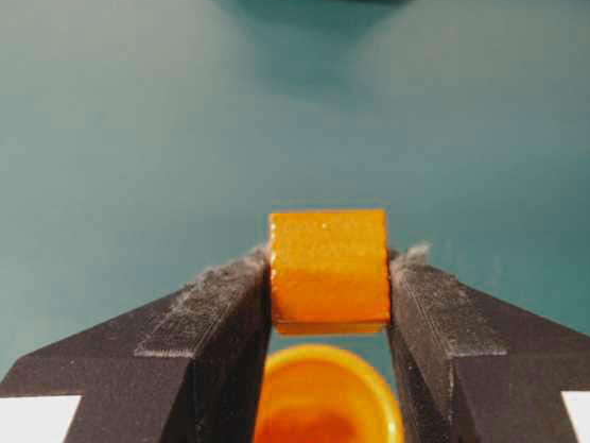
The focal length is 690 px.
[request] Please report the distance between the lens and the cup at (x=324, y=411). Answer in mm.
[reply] 284 mm
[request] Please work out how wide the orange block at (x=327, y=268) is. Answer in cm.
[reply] 2.6 cm
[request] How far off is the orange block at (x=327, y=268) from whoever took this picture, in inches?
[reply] 6.0 in
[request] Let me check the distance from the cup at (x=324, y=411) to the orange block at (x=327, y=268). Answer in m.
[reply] 0.148 m
